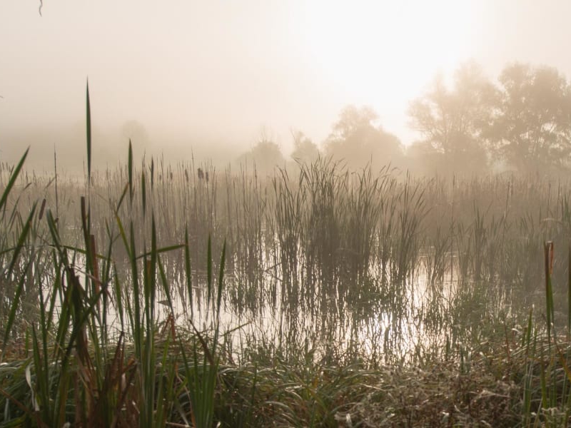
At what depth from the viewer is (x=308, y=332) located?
387 centimetres

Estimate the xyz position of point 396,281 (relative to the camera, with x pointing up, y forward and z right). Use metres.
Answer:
(-0.53, 4.55, 0.87)

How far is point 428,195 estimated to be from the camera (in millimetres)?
9077

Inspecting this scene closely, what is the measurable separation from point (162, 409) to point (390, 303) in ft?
9.90

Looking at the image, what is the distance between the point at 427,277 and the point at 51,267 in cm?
281

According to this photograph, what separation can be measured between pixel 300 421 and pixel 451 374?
0.59 m

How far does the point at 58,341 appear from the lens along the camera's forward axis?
1422mm

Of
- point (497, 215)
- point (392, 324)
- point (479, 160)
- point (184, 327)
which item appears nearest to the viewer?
point (184, 327)

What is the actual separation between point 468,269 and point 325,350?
8.11ft

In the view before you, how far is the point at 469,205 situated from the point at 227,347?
706 cm

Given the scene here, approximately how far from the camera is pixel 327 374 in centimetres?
271

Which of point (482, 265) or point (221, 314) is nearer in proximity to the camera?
point (221, 314)

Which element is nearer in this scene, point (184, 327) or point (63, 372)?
point (63, 372)

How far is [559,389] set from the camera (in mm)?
2328

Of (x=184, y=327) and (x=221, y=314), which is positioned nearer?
(x=184, y=327)

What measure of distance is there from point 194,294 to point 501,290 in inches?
99.8

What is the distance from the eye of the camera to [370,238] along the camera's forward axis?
16.3 feet

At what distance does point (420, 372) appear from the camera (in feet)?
7.73

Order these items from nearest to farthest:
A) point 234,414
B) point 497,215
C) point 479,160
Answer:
point 234,414
point 497,215
point 479,160

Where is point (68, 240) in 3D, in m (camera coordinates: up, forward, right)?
(-0.31, 7.85, -2.50)

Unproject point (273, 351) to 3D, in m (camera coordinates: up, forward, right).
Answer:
(-0.75, 3.34, -0.05)

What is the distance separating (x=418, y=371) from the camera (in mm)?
2379

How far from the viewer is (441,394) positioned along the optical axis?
6.97 ft
